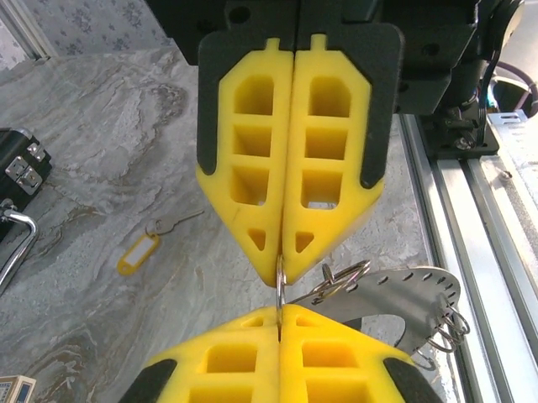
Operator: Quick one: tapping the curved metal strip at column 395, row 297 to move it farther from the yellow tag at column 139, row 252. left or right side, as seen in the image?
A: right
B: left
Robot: B
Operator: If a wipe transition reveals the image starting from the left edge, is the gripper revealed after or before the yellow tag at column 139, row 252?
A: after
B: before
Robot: A
